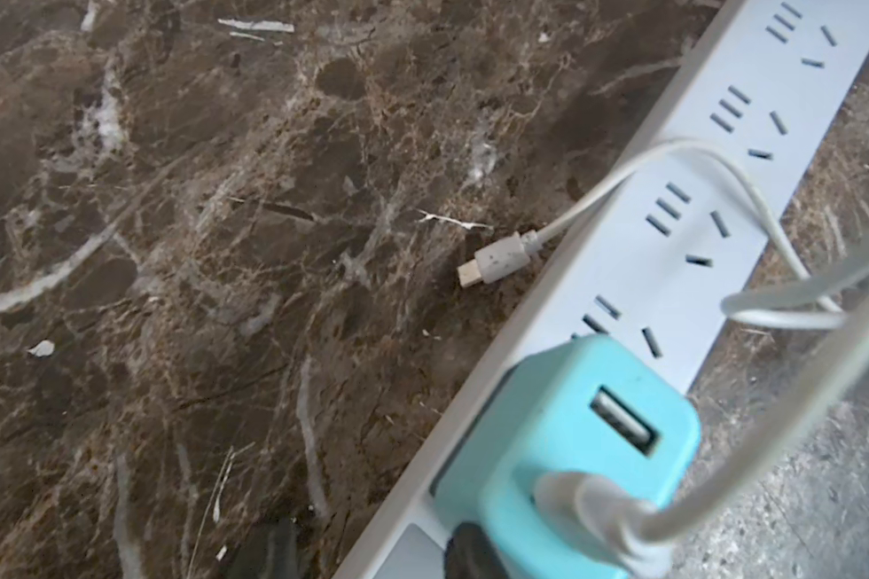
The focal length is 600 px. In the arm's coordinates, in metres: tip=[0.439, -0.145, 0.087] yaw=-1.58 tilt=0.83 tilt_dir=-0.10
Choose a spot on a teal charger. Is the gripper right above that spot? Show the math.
Teal charger: at (562, 450)
Where the gripper would land: (340, 509)
Gap right in the image ≈ 0.034 m
Gap up in the image ≈ 0.014 m
Image right, in the arm's axes = (cos(yaw), sin(yaw)) = (cos(-1.58), sin(-1.58)) = (-0.009, -1.000)
Image up, in the arm's axes = (-sin(yaw), cos(yaw)) = (1.000, -0.009)
Move = gap right * image right + gap up * image up = 0.034 * (-0.009, -1.000) + 0.014 * (1.000, -0.009) = (0.014, -0.034) m
Target = tip + move = (0.439, -0.145) + (0.014, -0.034) = (0.453, -0.179) m
Length of the move = sqrt(0.014^2 + (-0.034)^2) = 0.037 m
Lined up (within 0.02 m)? 0.037 >= 0.02, so no
